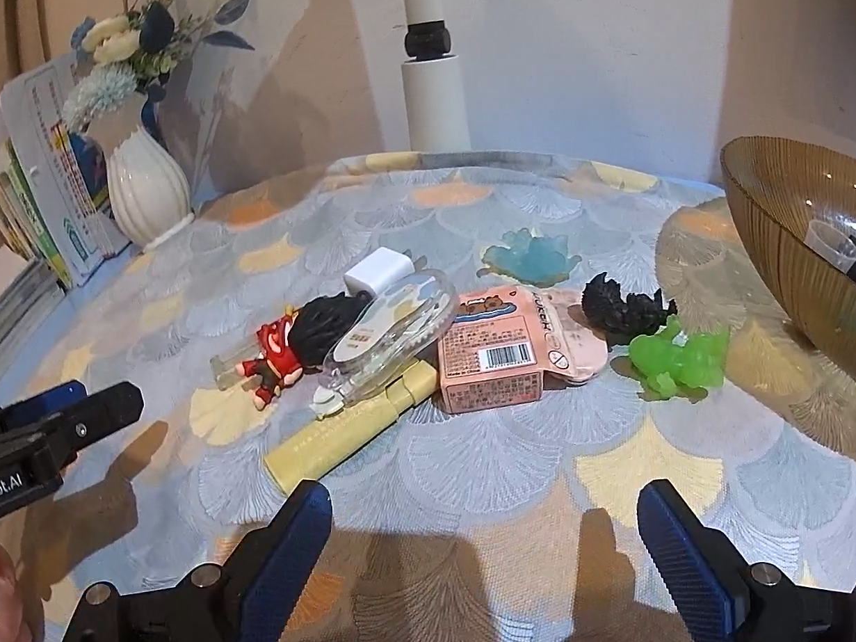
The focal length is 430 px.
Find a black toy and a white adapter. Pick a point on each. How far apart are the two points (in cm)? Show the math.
Black toy: at (624, 306), depth ≈ 17.5 cm
White adapter: at (379, 270), depth ≈ 20.6 cm
Offset across the image ≈ 11.4 cm
Depth offset = 20.6 − 17.5 = 3.1 cm
Straight-line distance = √(offset across the image² + depth offset²) = √(11.4² + 3.1²) = 11.8 cm
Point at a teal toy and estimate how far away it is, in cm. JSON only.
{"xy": [528, 254], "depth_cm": 22.3}
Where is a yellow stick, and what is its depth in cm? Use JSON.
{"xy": [350, 432], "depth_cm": 15.5}
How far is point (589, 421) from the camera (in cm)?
16.2
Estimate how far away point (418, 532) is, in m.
0.137
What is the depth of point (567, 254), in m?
0.221
